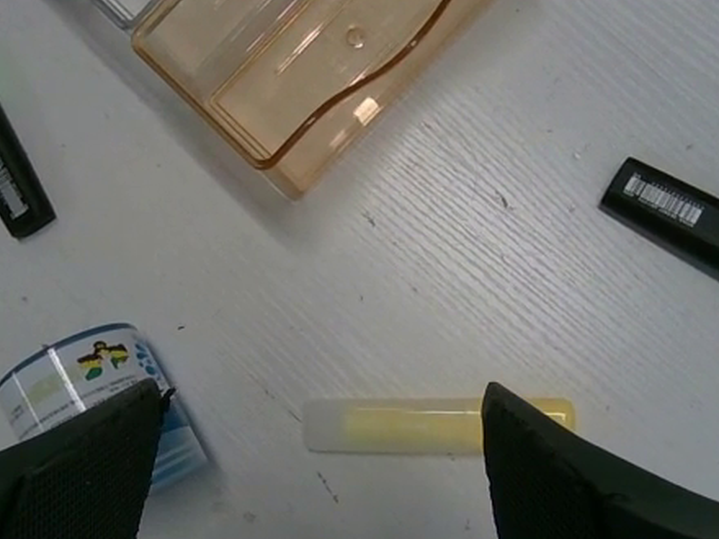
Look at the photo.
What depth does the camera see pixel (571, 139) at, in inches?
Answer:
11.7 in
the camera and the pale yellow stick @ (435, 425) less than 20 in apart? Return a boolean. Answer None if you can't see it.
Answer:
true
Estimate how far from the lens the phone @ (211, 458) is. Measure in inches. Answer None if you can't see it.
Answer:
None
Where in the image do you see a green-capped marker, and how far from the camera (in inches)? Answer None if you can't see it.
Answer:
None
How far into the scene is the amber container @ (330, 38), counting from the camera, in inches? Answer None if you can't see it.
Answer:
12.5 in
